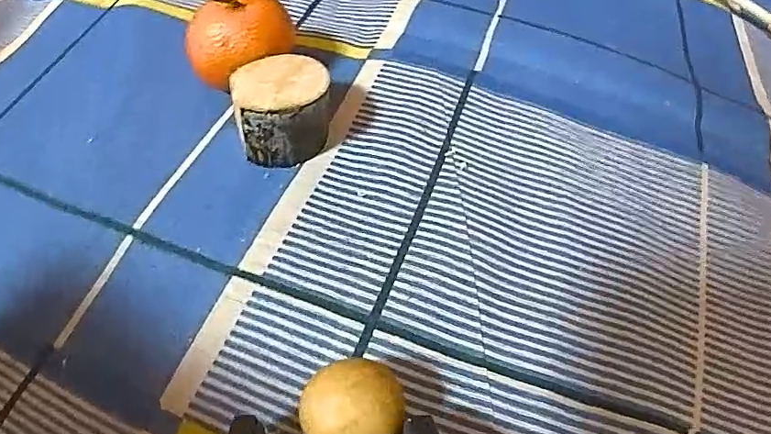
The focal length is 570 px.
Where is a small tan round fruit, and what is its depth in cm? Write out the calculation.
Location: (351, 409)
Opposite edges: (299, 397), (403, 424)
Size in pixels = √((403 − 299)² + (424 − 397)²) = 107 px
Physical size ≈ 2.2 cm
Distance = focal length × physical size / size in pixels = 570 × 2.2 / 107 = 11.7 cm
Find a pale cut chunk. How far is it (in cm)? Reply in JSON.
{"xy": [280, 109], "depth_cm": 15.5}
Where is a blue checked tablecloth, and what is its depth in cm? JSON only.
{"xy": [620, 238], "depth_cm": 15.5}
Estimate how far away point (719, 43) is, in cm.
21.5
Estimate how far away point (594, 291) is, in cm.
14.6
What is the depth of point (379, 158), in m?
0.174
